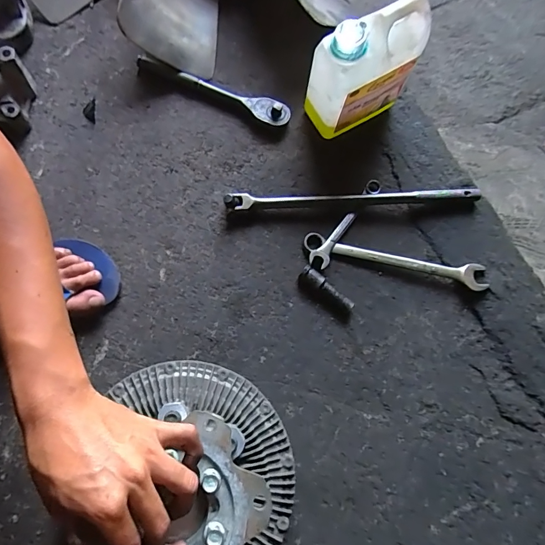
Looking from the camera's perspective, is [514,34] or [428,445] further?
[514,34]

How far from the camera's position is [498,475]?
518 mm

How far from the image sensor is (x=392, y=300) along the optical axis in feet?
1.816

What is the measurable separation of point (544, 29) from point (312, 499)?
1.253 m

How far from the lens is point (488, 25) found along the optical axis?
107.5 cm

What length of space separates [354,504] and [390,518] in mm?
45

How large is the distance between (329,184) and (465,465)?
396 millimetres

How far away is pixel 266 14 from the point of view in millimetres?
594

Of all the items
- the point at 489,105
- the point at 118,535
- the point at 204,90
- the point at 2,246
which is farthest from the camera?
the point at 489,105

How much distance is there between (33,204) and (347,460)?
0.444 m

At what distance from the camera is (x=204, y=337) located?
506mm

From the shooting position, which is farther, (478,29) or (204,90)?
(478,29)

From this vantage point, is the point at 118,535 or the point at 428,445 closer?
the point at 118,535

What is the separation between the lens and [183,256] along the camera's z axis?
20.81 inches

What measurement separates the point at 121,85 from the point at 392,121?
0.413 m

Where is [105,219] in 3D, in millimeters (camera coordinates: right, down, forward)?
(-230, -73, 524)

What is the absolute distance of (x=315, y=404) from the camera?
50.5cm

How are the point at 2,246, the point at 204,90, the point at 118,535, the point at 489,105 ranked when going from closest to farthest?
the point at 118,535 < the point at 2,246 < the point at 204,90 < the point at 489,105

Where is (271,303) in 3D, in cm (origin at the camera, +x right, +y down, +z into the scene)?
(-0.4, 4.0, 53.0)

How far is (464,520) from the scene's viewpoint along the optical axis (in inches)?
19.66

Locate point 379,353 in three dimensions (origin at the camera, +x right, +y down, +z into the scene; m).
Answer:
(0.136, 0.104, 0.533)

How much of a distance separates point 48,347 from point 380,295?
0.410m

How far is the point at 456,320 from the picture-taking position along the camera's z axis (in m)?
0.561
